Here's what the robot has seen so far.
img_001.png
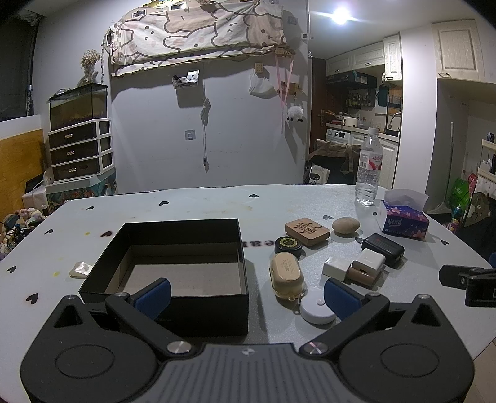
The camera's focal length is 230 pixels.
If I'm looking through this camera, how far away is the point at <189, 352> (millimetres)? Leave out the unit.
57
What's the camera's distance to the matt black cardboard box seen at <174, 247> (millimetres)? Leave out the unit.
379
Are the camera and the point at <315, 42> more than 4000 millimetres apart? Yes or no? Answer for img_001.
no
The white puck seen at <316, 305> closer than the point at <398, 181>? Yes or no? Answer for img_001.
yes
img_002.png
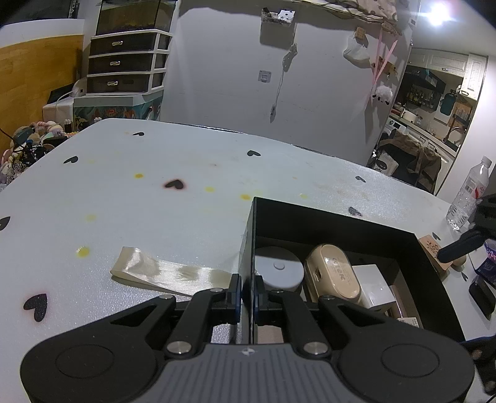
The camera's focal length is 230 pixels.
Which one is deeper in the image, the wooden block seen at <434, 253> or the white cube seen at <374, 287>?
wooden block
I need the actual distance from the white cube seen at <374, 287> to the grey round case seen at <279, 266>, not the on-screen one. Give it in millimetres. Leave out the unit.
100
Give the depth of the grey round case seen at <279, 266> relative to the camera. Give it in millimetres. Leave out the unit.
213
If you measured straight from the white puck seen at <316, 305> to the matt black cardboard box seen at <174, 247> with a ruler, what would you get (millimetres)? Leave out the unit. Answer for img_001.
245
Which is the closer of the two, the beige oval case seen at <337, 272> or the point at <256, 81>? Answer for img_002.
beige oval case seen at <337, 272>
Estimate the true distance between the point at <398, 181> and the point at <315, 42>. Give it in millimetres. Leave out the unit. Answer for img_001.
1988
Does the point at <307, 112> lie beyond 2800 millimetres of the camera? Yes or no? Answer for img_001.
no
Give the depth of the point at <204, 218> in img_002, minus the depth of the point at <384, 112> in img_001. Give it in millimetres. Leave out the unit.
-2002
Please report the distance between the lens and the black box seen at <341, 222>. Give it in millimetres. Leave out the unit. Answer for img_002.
215
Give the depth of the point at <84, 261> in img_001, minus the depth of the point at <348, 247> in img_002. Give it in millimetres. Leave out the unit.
130
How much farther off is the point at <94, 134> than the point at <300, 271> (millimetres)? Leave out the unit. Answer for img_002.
191
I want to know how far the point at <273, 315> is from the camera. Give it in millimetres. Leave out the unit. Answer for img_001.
280
